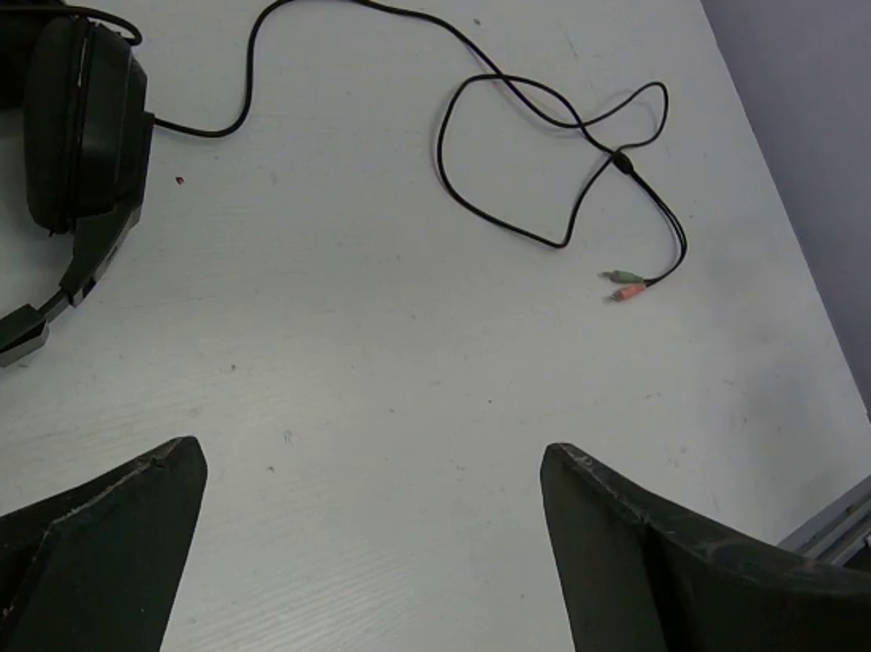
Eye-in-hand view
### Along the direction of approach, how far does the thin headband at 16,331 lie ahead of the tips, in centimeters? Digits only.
8.6

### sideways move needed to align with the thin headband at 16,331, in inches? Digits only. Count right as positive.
-5.6

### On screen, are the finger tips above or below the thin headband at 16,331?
below

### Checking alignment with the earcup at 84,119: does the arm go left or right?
left

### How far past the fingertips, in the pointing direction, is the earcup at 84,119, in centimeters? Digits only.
15.0

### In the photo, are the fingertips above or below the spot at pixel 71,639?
above

